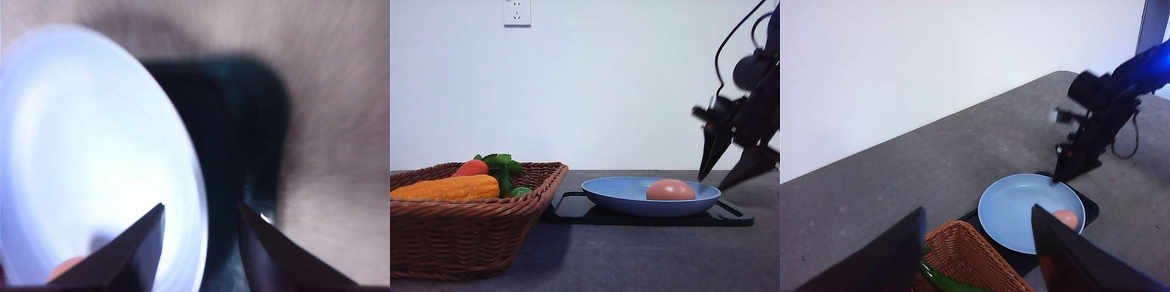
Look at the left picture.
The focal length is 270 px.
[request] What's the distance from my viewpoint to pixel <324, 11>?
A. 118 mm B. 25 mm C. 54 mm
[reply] A
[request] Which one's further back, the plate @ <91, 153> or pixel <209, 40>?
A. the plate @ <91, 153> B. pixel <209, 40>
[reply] A
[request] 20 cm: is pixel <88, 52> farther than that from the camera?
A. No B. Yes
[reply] A
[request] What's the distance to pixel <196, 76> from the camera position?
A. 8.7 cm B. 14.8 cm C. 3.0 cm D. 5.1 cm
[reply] B
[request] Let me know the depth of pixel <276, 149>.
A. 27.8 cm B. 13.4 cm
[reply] B
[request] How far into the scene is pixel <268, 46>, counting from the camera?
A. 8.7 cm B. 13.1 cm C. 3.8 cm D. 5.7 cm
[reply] B
